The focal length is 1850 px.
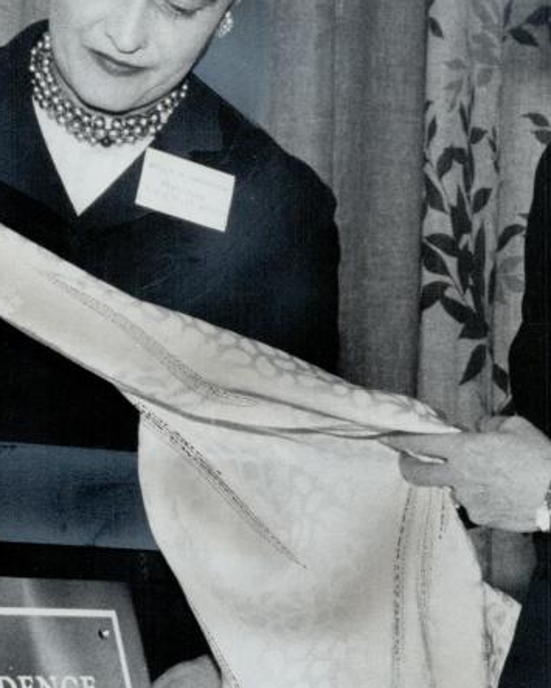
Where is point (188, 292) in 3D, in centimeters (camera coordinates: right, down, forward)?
(-8, -5, 174)

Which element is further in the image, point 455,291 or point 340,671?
point 455,291

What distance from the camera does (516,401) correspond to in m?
1.86

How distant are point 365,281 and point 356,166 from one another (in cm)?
12

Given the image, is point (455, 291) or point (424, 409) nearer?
point (424, 409)

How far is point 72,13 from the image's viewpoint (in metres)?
1.70

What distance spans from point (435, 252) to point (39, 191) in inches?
20.2

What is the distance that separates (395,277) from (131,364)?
48cm

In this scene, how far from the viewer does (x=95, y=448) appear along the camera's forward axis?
165 cm

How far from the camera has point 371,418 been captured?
167 centimetres

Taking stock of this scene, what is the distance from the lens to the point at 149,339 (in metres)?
1.61

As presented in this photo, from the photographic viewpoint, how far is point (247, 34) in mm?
1817

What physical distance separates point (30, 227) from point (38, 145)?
0.25ft

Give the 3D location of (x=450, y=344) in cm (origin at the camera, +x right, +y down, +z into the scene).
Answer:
(19, 0, 200)

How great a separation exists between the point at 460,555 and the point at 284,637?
0.18m

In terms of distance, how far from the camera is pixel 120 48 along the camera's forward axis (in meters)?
1.70

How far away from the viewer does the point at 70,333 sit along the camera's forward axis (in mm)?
1579

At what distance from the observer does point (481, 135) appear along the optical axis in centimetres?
205

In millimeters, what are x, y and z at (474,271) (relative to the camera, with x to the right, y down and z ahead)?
(216, -79, 2025)

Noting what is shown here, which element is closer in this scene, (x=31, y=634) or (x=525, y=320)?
(x=31, y=634)

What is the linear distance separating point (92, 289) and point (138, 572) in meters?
0.26
